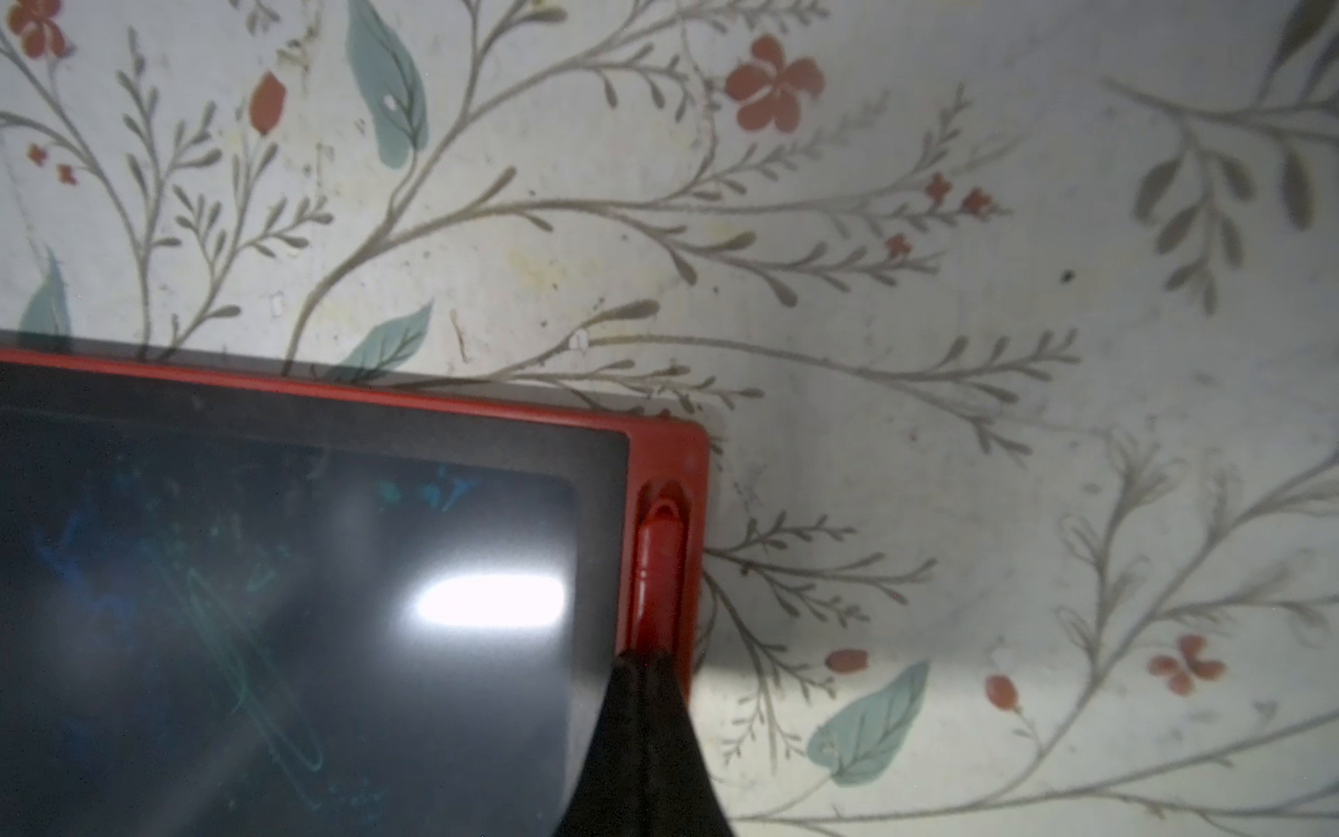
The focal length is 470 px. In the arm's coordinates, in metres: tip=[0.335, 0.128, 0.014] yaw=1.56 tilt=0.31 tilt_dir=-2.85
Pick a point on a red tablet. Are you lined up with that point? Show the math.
Red tablet: pixel (670, 448)
Spot straight below the gripper: (655, 654)
Offset right in the image ≈ 0.003 m
Offset up in the image ≈ 0.045 m
Image right, in the arm's axes = (cos(yaw), sin(yaw)) = (cos(1.56), sin(1.56)) = (0.011, 1.000)
Image up, in the arm's axes = (-sin(yaw), cos(yaw)) = (-1.000, 0.011)
Move = offset right × image right + offset up × image up = 0.003 × (0.011, 1.000) + 0.045 × (-1.000, 0.011) = (-0.045, 0.003) m
Goal = tip + move = (0.335, 0.128) + (-0.045, 0.003) = (0.290, 0.131) m
Distance to move = √((-0.045)² + 0.003²) = 0.045 m
Lined up (within 0.02 m)? 0.045 ≥ 0.02, so no
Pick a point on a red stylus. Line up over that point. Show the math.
Red stylus: pixel (657, 566)
Spot straight below the gripper: (655, 654)
Offset right in the image ≈ 0.001 m
Offset up in the image ≈ 0.023 m
Image right, in the arm's axes = (cos(yaw), sin(yaw)) = (cos(1.56), sin(1.56)) = (0.011, 1.000)
Image up, in the arm's axes = (-sin(yaw), cos(yaw)) = (-1.000, 0.011)
Move = offset right × image right + offset up × image up = 0.001 × (0.011, 1.000) + 0.023 × (-1.000, 0.011) = (-0.023, 0.001) m
Goal = tip + move = (0.335, 0.128) + (-0.023, 0.001) = (0.312, 0.129) m
Distance to move = √((-0.023)² + 0.001²) = 0.023 m
Lined up before moving (within 0.02 m)? 0.023 ≥ 0.02, so no
